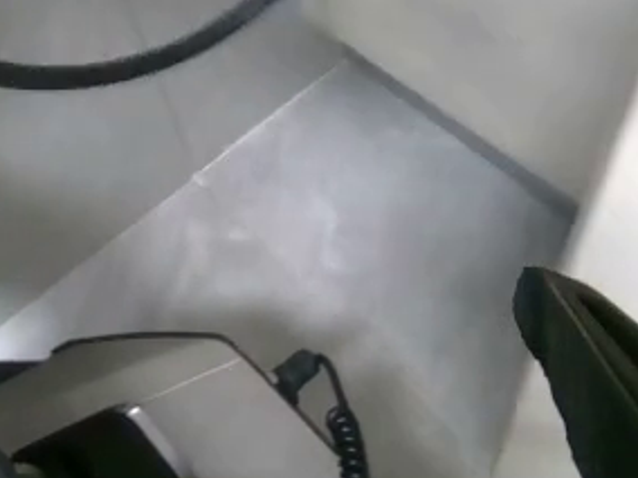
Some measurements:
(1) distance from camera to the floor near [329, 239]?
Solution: 91.6 centimetres.
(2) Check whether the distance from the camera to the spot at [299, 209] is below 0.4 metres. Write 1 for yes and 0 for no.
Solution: 0
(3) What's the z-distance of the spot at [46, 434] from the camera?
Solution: 53.7 centimetres.
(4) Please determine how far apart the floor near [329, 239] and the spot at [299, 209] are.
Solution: 5.8 centimetres.
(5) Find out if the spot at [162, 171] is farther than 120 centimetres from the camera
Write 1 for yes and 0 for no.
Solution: 0
